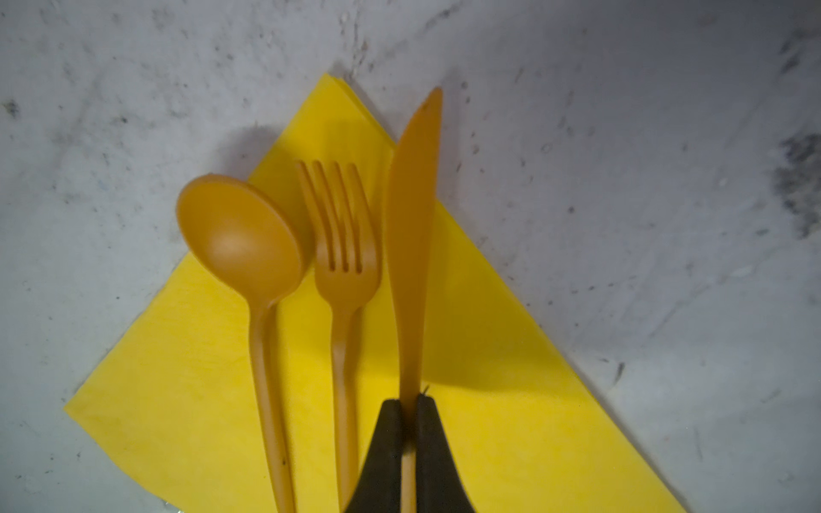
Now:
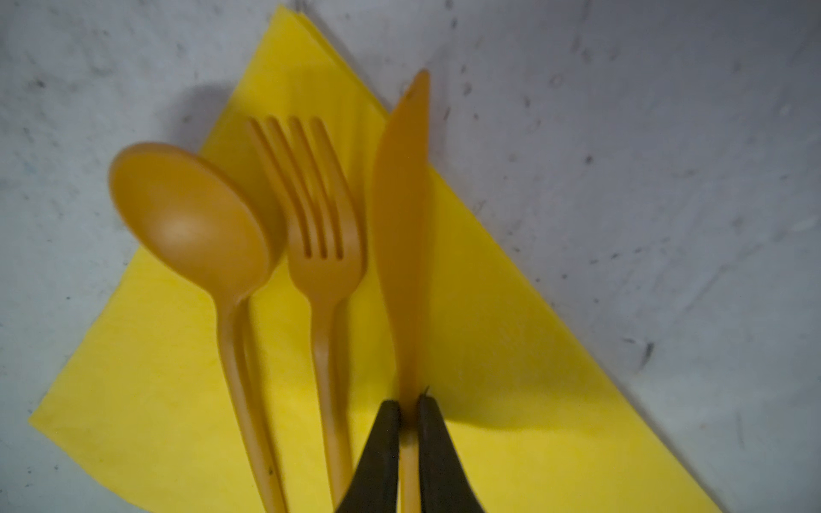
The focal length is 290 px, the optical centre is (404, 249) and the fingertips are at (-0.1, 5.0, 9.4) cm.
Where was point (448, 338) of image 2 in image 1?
[450, 349]
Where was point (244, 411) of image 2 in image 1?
[265, 404]
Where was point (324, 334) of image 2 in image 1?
[342, 337]
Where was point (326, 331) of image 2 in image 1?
[344, 334]
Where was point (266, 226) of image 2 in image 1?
[301, 244]
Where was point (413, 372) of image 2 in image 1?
[414, 375]
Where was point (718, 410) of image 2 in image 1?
[678, 424]
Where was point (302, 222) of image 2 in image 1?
[329, 242]
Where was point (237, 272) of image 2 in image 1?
[271, 280]
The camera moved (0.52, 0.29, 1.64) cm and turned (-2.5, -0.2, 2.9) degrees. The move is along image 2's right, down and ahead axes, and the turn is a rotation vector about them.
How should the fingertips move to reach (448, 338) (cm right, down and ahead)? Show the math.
In image 1: (450, 349)
Lens distortion: small
Corrected for the turn = (450, 349) rotated by (2.5, 0.2, -2.9) degrees = (455, 333)
Shift in x = 455 - 448 = 7 px, too small to triangulate
Depth ~ 8.8 cm
Right of the camera ~ 1.3 cm
Down from the camera ~ 2.5 cm
From the fingertips = (right, down, depth) - fingertips = (1.3, 2.5, 8.8) - (-0.1, 5.0, 9.4) = (1.4, -2.5, -0.6) cm
Between the fingers? no
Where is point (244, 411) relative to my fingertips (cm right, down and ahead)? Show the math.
In image 1: (265, 404)
Lens distortion: small
Corrected for the turn = (265, 404) rotated by (2.5, 0.2, -2.9) degrees = (277, 394)
Shift in x = 277 - 244 = 33 px
Pixels from centre = 277 - 404 = -127 px
Depth = (focal length * move right - pixels from centre * move ahead) / shift = (290 * 0.52 - (-127) * 1.64) / 33 = (150.8 - (-208.28)) / 33 = 359.08 / 33 = 10.9 cm
Right of the camera ~ -6.0 cm
Down from the camera ~ 5.8 cm
From the fingertips = (right, down, depth) - fingertips = (-6.0, 5.8, 10.9) - (-0.1, 5.0, 9.4) = (-5.9, 0.8, 1.5) cm
Between the fingers? no
